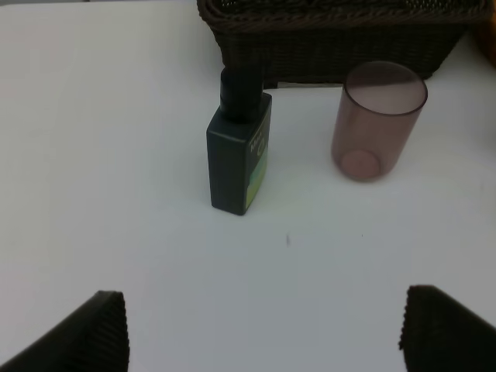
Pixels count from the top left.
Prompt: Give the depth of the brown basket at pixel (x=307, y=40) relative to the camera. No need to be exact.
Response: Around 469 mm.

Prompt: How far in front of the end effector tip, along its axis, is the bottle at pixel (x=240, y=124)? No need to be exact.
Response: I'd say 235 mm.

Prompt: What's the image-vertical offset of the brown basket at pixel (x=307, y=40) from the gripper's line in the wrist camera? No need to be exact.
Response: Move 27 mm up.

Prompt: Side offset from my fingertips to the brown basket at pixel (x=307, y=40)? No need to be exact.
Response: Close to 53 mm to the right.

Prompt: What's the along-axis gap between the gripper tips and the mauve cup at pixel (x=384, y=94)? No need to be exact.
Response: 310 mm or so.

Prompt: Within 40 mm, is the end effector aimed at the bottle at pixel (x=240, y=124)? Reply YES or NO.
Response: YES

